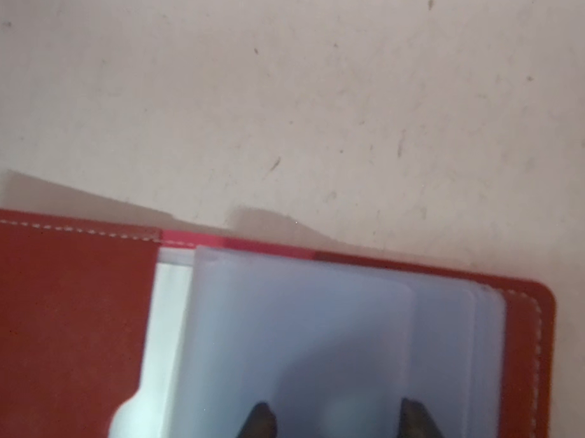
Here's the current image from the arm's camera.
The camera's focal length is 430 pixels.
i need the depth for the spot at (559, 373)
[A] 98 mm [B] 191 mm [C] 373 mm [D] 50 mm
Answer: [A] 98 mm
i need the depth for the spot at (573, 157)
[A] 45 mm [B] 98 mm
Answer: [B] 98 mm
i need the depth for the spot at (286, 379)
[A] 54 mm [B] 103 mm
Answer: [B] 103 mm
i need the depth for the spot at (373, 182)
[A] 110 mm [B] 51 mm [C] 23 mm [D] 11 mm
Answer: [A] 110 mm
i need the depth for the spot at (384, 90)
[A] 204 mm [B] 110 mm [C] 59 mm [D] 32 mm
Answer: [B] 110 mm
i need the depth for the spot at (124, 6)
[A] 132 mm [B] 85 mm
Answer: [A] 132 mm
